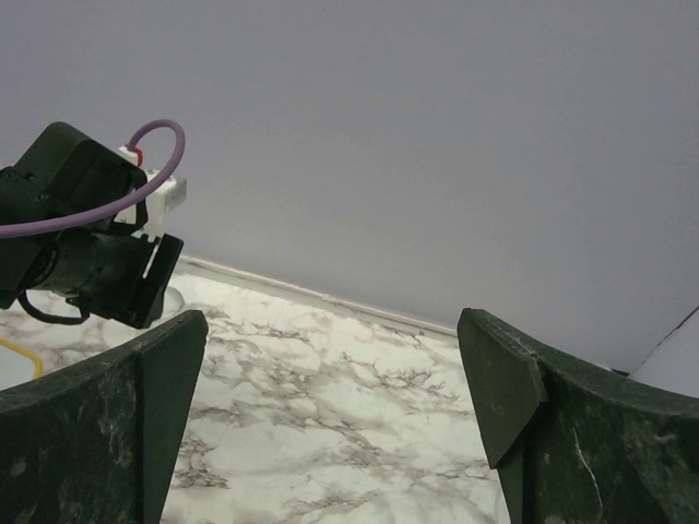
The distance from the camera to point column 450, row 404 is 67.4 cm.
Measured from the camera, point column 57, row 157 is 29.5 cm away.
Along the camera's viewing axis, point column 277, row 330 is 73.1 cm out.
